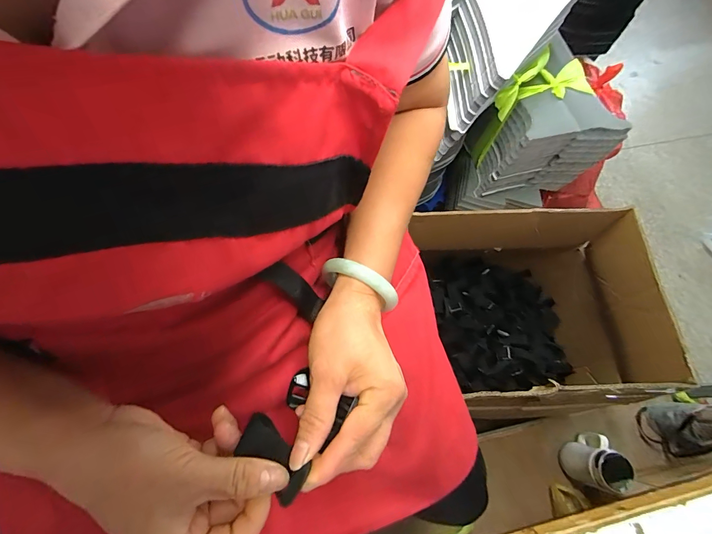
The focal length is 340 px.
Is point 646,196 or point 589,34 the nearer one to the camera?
point 589,34

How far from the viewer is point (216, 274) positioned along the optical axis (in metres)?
0.205

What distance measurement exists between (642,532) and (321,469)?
0.269 metres

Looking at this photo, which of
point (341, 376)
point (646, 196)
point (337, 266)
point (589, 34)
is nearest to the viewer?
point (341, 376)

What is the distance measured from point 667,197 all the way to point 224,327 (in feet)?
5.438

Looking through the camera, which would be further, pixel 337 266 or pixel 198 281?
pixel 337 266

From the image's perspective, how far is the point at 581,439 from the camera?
0.800 meters

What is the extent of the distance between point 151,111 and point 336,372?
178 mm

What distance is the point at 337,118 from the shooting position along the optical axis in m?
0.198

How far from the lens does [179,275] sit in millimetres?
195

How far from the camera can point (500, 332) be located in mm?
825

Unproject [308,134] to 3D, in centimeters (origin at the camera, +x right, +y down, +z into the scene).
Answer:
(-2.6, -7.4, 19.2)

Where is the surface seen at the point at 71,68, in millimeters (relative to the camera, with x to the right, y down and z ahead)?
(-104, -73, 126)

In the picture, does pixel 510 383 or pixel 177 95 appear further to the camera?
pixel 510 383

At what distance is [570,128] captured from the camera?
2.324 feet

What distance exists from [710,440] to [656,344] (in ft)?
1.056

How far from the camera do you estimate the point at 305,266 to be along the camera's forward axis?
0.987 ft

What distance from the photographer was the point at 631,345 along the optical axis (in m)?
0.675

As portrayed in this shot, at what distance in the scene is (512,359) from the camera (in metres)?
0.796

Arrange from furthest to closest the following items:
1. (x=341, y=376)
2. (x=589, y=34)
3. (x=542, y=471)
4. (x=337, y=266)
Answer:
(x=589, y=34) → (x=542, y=471) → (x=337, y=266) → (x=341, y=376)

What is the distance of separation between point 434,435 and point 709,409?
75.9 cm

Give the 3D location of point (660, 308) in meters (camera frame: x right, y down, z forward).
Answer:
(0.539, 0.073, 0.610)

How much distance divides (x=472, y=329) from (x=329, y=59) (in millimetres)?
773
